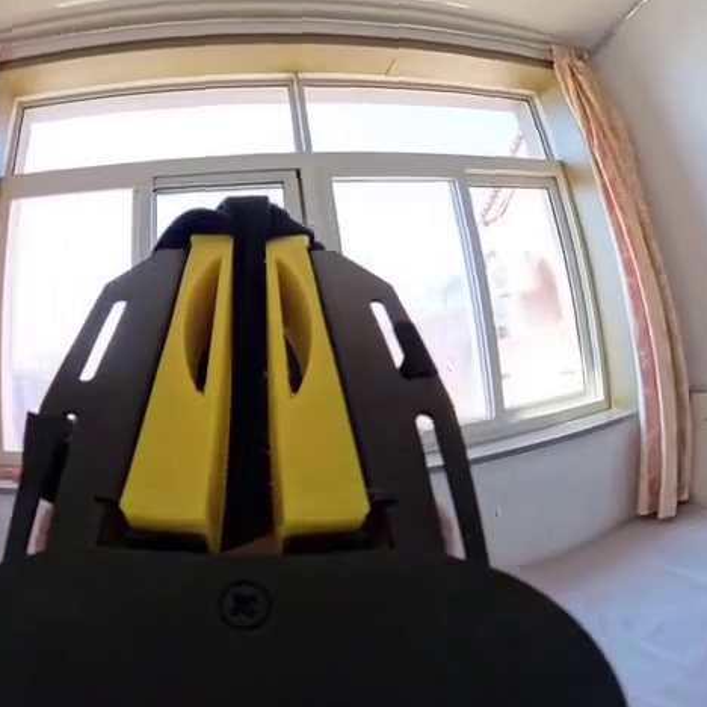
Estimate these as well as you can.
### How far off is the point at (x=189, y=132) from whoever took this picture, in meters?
1.767 m

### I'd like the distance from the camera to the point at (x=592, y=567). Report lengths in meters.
1.548 m

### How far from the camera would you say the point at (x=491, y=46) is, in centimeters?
189.8 cm

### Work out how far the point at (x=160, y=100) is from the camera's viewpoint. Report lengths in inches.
68.1 in

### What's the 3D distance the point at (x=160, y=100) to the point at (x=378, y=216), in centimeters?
125.8 cm

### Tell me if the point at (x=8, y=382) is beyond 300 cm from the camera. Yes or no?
No

